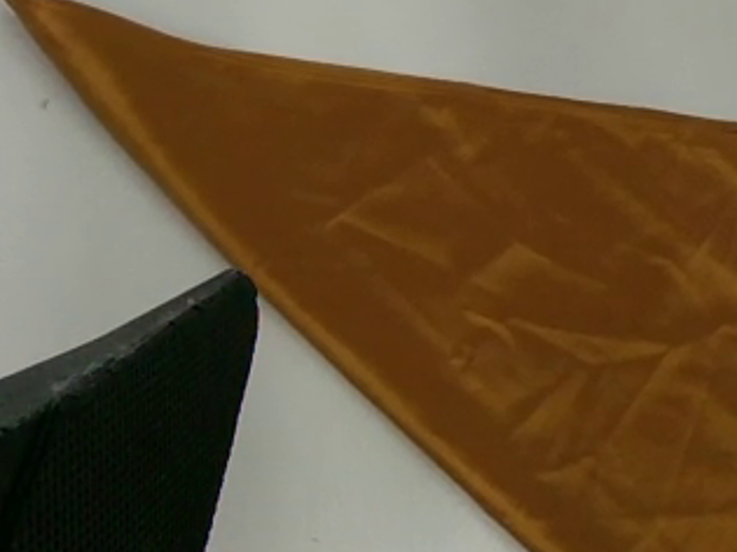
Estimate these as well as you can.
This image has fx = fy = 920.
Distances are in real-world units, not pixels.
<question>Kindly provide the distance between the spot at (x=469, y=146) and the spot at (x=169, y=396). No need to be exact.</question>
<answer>0.42 m</answer>
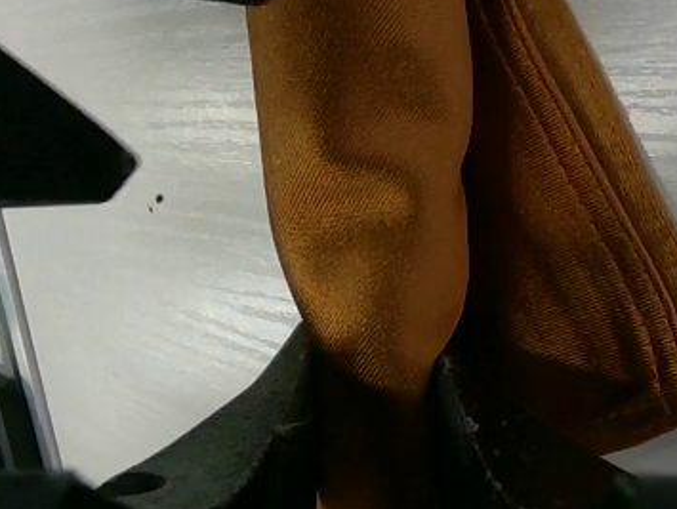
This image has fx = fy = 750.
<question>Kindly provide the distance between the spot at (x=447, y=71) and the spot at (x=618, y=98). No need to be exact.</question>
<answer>0.03 m</answer>
